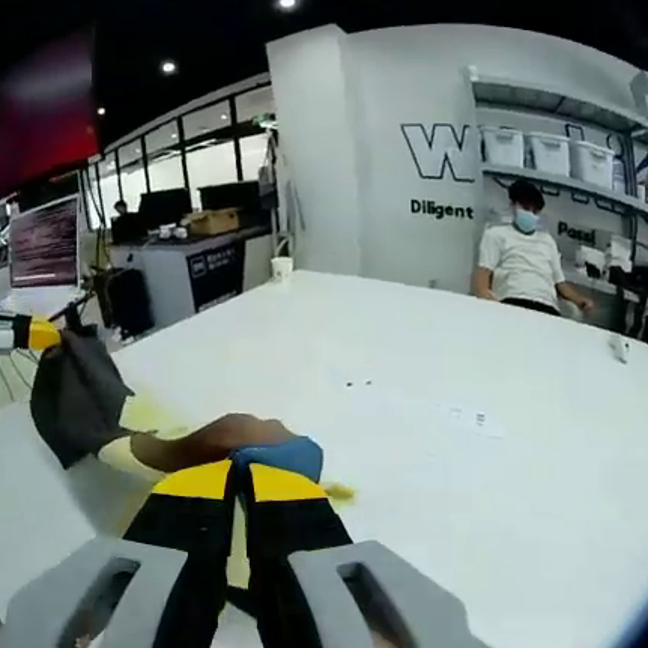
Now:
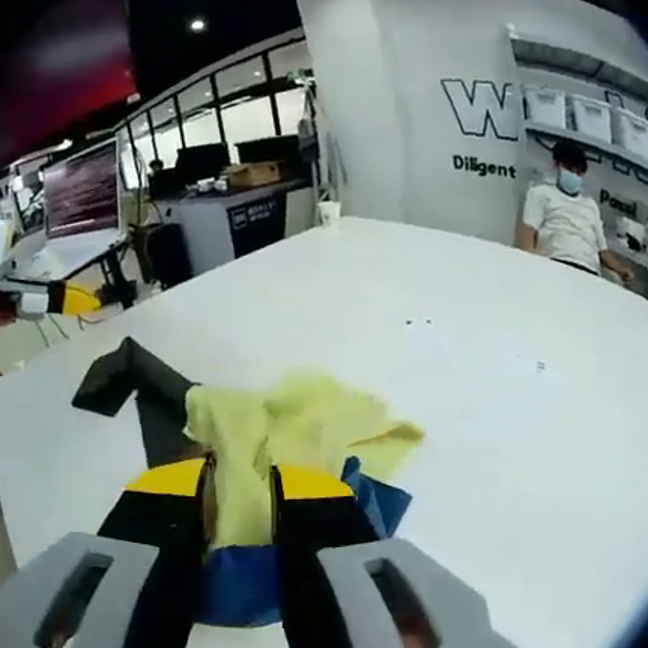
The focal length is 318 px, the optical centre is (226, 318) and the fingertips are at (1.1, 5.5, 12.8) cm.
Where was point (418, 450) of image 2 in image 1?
[350, 508]
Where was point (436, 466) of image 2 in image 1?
[368, 521]
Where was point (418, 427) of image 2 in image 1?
[349, 488]
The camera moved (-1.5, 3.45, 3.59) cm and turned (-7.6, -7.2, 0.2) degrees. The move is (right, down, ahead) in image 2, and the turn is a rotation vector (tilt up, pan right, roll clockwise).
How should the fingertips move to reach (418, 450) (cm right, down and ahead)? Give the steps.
Match in image 1: (350, 508)
Lens distortion: too large to triangulate
Estimated depth ≈ 24.8 cm
Right of the camera ≈ 18.6 cm
Down from the camera ≈ 12.8 cm
From the fingertips = (right, down, depth) − fingertips = (18.6, 12.8, 24.8) − (1.1, 5.5, 12.8) = (17.5, 7.3, 12.0) cm
Between the fingers? no
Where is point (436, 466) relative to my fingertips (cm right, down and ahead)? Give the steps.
Match in image 1: (368, 521)
Lens distortion: too large to triangulate
Estimated depth ≈ 22.6 cm
Right of the camera ≈ 19.7 cm
Down from the camera ≈ 13.9 cm
From the fingertips = (right, down, depth) − fingertips = (19.7, 13.9, 22.6) − (1.1, 5.5, 12.8) = (18.6, 8.4, 9.8) cm
Between the fingers? no
